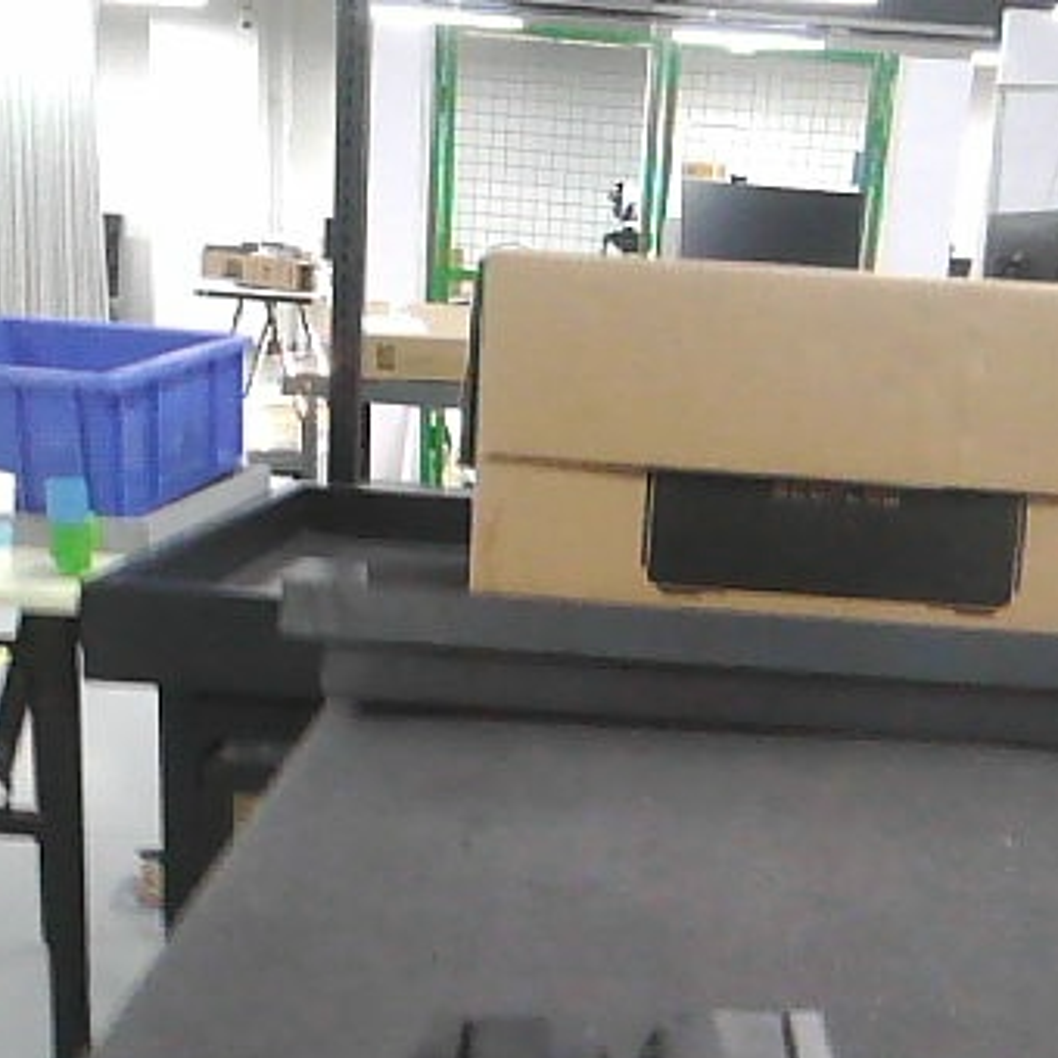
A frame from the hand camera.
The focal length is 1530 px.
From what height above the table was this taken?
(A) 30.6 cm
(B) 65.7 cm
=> (A) 30.6 cm
